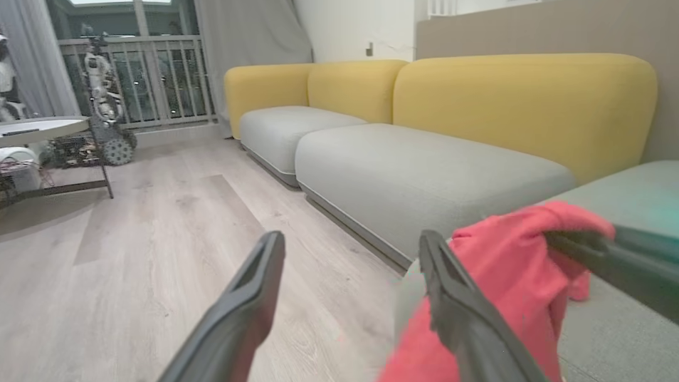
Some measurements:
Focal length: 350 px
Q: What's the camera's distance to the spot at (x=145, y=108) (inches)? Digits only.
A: 142.6
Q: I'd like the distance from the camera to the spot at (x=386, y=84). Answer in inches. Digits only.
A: 80.9
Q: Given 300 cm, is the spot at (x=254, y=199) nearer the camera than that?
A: yes
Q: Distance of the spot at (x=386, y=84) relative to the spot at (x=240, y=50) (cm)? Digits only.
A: 205.2
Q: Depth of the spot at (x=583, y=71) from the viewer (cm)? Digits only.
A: 107.2
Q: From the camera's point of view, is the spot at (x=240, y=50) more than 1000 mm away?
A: yes
